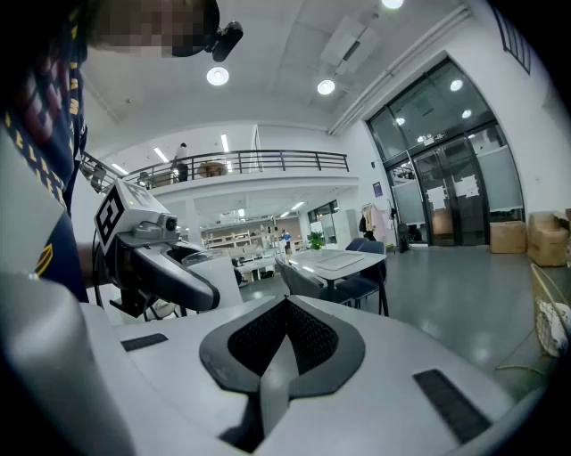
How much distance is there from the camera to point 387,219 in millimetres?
3512

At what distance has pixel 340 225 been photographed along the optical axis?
520.5 cm

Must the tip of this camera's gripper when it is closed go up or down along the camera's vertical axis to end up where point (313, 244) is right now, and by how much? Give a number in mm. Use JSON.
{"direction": "down", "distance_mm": 123}

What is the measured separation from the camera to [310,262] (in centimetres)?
137.5

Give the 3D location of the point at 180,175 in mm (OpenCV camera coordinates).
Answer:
(-2965, -1507, 3066)

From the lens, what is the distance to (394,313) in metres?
1.158

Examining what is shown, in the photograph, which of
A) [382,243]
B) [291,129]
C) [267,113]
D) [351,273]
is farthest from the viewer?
[291,129]

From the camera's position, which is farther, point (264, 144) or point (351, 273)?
point (264, 144)

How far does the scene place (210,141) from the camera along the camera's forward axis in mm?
4732

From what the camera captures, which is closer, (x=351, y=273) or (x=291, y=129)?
(x=351, y=273)

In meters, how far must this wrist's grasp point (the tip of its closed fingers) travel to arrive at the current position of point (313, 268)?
1.080

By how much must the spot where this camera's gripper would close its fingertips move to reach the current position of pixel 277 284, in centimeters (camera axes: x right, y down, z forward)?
(-21.0, 126.9, 295.9)

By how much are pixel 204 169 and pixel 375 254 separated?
438.5 centimetres

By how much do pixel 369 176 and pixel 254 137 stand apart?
4.656 meters

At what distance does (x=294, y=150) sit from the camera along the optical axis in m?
3.994

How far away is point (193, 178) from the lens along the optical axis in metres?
3.122

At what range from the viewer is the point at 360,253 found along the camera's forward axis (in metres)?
1.271

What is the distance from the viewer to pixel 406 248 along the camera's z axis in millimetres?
2982

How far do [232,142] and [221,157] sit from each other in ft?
8.058

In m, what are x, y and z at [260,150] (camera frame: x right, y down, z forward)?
(-0.762, -2.409, 3.696)

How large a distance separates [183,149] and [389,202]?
20.433 feet

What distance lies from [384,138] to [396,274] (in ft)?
13.767

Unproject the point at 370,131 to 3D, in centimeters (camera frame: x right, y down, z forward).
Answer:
(296.3, -344.2, 362.9)

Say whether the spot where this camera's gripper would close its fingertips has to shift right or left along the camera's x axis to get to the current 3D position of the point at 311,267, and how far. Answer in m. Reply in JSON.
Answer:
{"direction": "right", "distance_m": 0.236}

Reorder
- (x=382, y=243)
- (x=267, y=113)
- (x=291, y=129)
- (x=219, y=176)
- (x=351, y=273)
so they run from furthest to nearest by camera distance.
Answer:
(x=291, y=129), (x=267, y=113), (x=219, y=176), (x=382, y=243), (x=351, y=273)

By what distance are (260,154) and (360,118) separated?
3746 mm

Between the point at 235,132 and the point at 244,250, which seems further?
the point at 235,132
